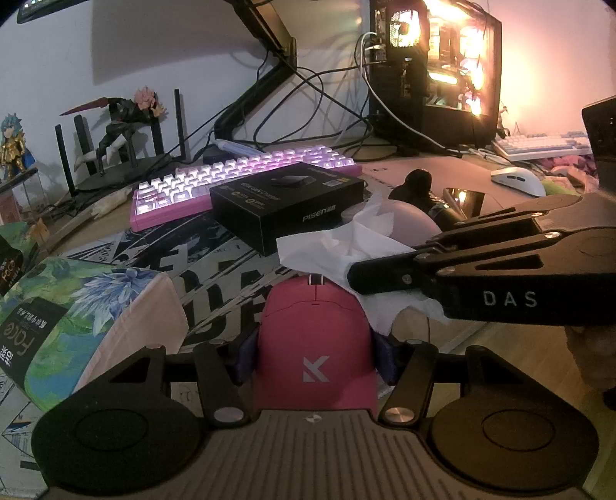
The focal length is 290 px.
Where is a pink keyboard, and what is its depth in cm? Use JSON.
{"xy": [168, 198], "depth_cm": 30.4}
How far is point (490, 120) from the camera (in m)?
0.64
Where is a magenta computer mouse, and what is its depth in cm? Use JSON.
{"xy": [315, 362], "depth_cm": 11.5}
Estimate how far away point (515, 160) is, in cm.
55.2
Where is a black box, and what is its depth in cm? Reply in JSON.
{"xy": [261, 207], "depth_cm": 23.5}
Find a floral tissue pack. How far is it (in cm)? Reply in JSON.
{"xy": [71, 318], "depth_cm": 9.9}
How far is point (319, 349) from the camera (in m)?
0.12
